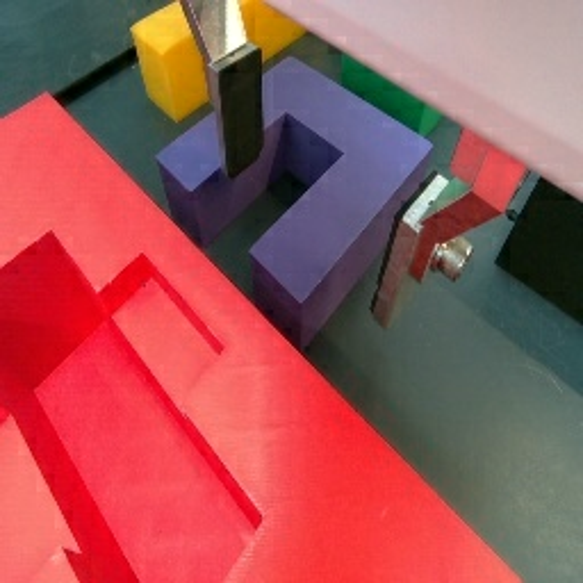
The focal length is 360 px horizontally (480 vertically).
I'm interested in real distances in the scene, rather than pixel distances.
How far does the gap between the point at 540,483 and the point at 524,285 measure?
0.073 metres

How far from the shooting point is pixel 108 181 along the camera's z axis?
0.133 m

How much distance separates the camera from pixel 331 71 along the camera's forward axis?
0.869 feet

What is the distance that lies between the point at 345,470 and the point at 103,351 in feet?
0.377

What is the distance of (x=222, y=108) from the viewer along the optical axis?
0.154m

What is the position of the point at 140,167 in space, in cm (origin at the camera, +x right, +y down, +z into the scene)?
(-9.0, -5.9, 22.0)

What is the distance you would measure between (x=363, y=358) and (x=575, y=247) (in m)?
0.096

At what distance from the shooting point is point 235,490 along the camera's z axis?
0.326 ft

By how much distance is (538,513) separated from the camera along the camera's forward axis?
12.9cm

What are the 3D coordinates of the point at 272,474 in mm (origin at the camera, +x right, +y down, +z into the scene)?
(-3, 33, 86)

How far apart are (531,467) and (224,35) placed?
0.179 metres

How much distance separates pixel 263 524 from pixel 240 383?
1.08 inches

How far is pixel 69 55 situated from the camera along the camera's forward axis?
0.813ft

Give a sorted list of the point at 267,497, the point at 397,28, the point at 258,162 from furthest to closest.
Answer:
the point at 258,162, the point at 267,497, the point at 397,28

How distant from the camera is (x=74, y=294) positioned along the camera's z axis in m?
0.141

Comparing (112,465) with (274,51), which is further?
(274,51)

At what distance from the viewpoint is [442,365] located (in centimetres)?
15.6

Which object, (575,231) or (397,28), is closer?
(397,28)

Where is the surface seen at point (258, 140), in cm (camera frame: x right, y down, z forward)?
(-1.3, -5.7, 17.7)

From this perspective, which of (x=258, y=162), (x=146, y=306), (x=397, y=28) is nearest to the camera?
(x=397, y=28)

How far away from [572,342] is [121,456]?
0.196 meters

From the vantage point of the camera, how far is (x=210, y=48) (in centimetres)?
14.7
